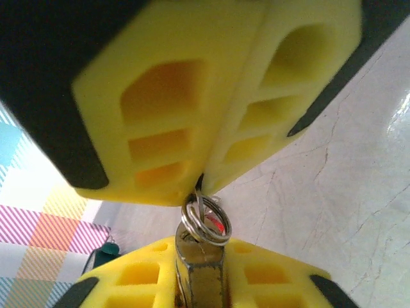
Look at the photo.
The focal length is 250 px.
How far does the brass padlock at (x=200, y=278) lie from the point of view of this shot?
6.0 centimetres.
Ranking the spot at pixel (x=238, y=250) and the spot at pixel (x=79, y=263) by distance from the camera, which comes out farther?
The spot at pixel (x=79, y=263).
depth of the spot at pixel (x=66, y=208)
60.1 centimetres.
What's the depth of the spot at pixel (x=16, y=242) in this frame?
57.9 centimetres.
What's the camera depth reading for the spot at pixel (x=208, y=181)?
6.7 centimetres.
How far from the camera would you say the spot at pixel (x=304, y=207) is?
20.4 centimetres.
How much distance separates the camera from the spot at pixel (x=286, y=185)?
22.7 centimetres.
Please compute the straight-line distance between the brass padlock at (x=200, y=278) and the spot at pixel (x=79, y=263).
71.6 centimetres.
